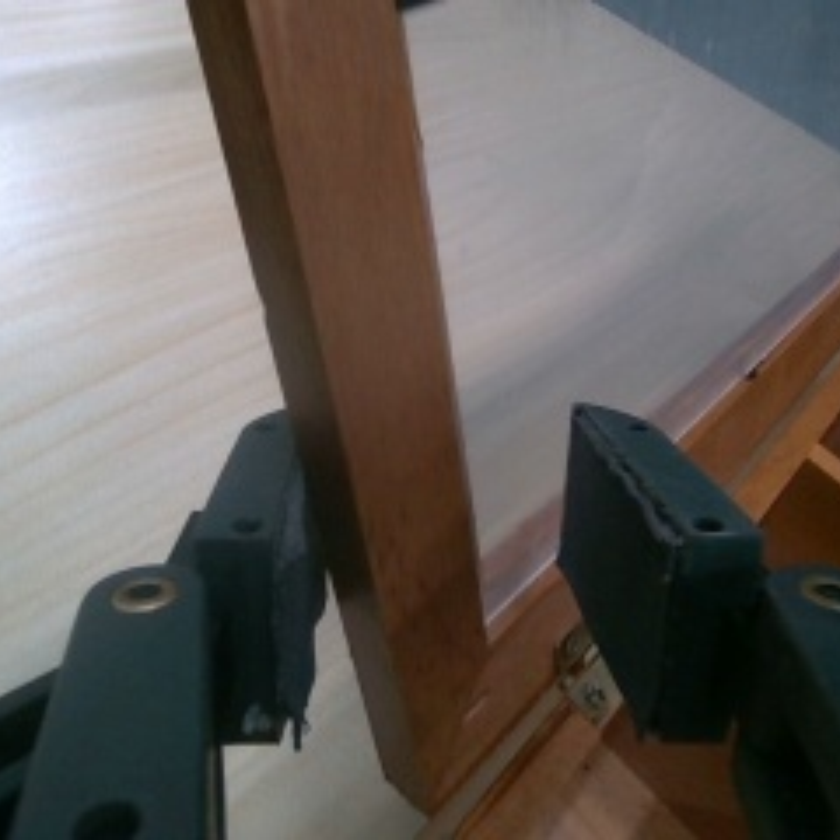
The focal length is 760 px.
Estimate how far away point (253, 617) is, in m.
0.072
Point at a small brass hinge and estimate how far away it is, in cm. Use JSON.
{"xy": [575, 677], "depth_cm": 10.3}
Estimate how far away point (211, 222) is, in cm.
25.3
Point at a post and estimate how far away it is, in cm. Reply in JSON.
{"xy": [376, 390], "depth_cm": 7.7}
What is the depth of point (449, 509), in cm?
8.7
